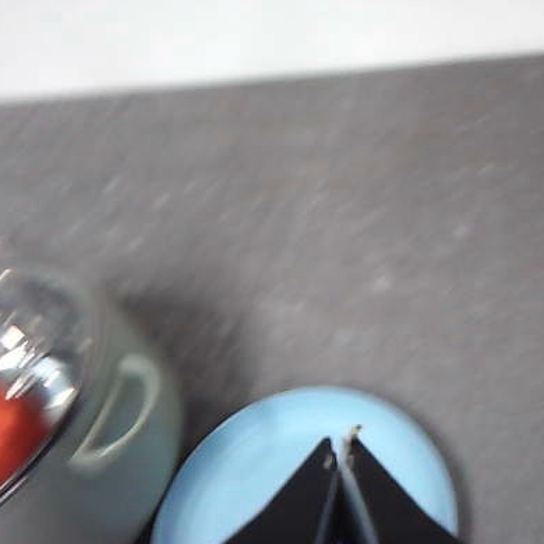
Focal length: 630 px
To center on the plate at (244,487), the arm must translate left.
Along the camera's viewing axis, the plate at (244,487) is 45.3 cm out.
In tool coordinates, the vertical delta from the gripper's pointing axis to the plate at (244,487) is 19.6 cm down.
